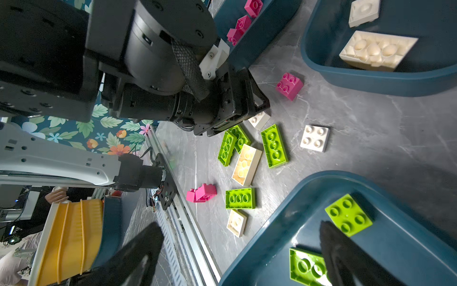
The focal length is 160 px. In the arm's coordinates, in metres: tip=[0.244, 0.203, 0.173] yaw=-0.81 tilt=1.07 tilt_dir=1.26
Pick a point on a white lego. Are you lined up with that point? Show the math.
White lego: at (372, 51)
Where the gripper would land if lowered vertically: (320, 219)
Gap right in the image ~ 0.103 m
Gap up in the image ~ 0.172 m
Image right, in the arm's axes = (cos(yaw), sin(yaw)) = (cos(-0.81), sin(-0.81)) = (0.689, -0.724)
Image up, in the arm's axes = (-sin(yaw), cos(yaw)) = (0.724, 0.689)
Move = gap right * image right + gap up * image up = 0.103 * (0.689, -0.724) + 0.172 * (0.724, 0.689) = (0.195, 0.044) m
Goal = tip + move = (0.244, 0.203) + (0.195, 0.044) = (0.439, 0.247) m
Length of the move = sqrt(0.195**2 + 0.044**2) = 0.200 m
Lined up (within 0.02 m)? 0.200 >= 0.02, so no
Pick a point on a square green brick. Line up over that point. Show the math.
Square green brick: at (240, 199)
Where the gripper would land if lowered vertically: (320, 219)
Gap right in the image ~ -0.123 m
Gap up in the image ~ 0.029 m
Image right, in the arm's axes = (cos(yaw), sin(yaw)) = (cos(-0.81), sin(-0.81)) = (0.689, -0.724)
Image up, in the arm's axes = (-sin(yaw), cos(yaw)) = (0.724, 0.689)
Move = gap right * image right + gap up * image up = -0.123 * (0.689, -0.724) + 0.029 * (0.724, 0.689) = (-0.064, 0.109) m
Goal = tip + move = (0.244, 0.203) + (-0.064, 0.109) = (0.180, 0.312) m
Length of the move = sqrt((-0.064)**2 + 0.109**2) = 0.126 m
Lined up before moving (within 0.02 m)? 0.126 >= 0.02, so no
